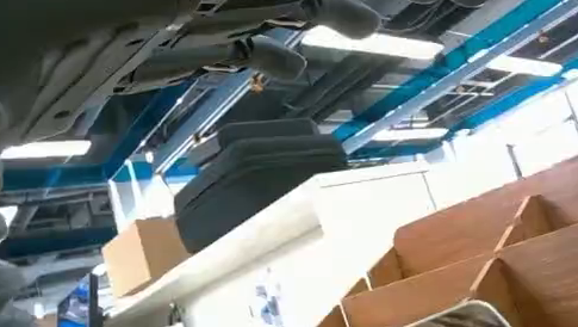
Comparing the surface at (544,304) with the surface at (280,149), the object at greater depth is the surface at (280,149).
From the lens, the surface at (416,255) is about 0.285 meters away.
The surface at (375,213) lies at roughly 0.613 meters from the camera.
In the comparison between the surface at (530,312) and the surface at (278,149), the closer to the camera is the surface at (530,312).
